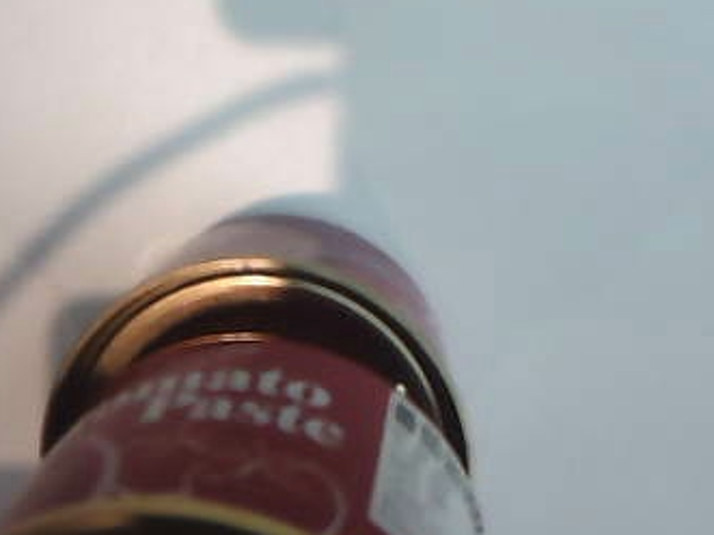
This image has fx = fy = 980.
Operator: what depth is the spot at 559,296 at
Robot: 15.8 centimetres
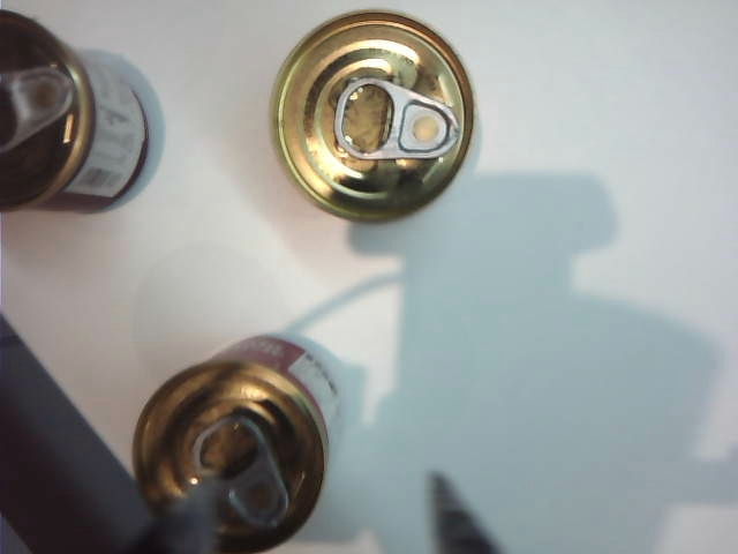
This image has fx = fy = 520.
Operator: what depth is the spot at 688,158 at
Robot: 16.9 centimetres
